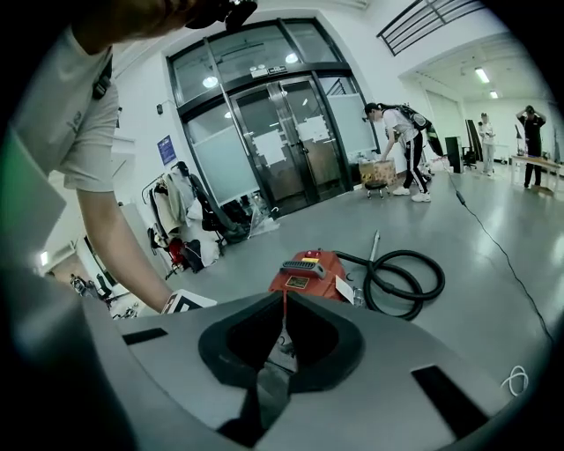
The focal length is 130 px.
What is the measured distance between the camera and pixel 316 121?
2047mm

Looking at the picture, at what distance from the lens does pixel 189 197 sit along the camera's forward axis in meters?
1.709

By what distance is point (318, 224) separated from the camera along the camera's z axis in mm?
1719

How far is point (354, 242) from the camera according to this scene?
3.636 ft

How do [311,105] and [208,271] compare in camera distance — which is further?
[311,105]

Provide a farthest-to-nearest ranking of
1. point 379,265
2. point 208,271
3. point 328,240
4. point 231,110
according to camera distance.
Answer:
point 231,110, point 208,271, point 328,240, point 379,265

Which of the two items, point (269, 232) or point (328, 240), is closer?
point (328, 240)

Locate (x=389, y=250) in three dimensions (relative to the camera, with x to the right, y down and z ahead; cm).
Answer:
(80.1, 19.4, 84.8)

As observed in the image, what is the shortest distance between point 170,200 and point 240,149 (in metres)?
1.403

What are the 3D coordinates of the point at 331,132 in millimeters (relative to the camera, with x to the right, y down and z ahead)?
(896, -1745, 2142)

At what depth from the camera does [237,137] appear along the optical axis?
2.020 m

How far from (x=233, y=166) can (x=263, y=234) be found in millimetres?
1334

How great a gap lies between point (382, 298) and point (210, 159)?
287.9 cm

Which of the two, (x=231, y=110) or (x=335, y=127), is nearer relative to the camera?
(x=231, y=110)

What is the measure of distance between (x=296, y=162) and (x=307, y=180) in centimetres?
38.0

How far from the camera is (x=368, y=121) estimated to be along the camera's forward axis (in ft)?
6.932

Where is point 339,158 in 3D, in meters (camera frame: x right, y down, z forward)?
(1.080, -1.288, 2.333)

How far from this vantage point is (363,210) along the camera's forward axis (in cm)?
158.9

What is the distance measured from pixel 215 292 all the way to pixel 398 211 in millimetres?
2143

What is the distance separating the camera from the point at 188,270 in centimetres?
180.7

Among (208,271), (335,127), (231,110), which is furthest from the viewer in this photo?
(335,127)

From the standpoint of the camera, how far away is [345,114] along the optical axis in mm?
2056

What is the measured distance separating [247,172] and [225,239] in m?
1.246
